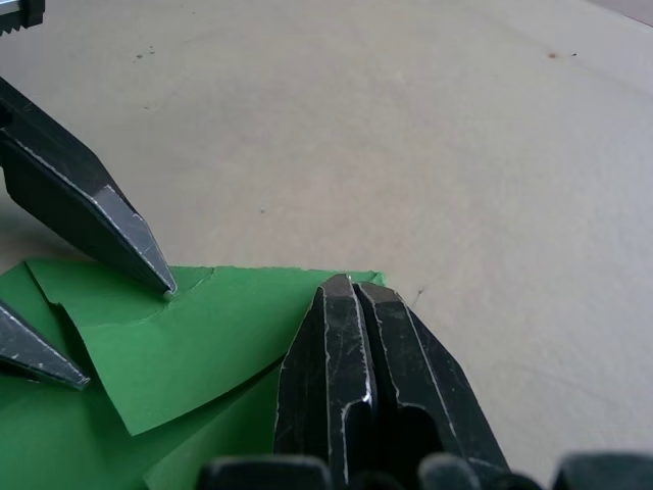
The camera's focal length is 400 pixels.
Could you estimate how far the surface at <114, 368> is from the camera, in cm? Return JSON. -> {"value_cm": 9.2}
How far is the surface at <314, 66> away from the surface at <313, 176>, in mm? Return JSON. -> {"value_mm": 60}
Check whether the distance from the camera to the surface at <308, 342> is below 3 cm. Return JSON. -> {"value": false}
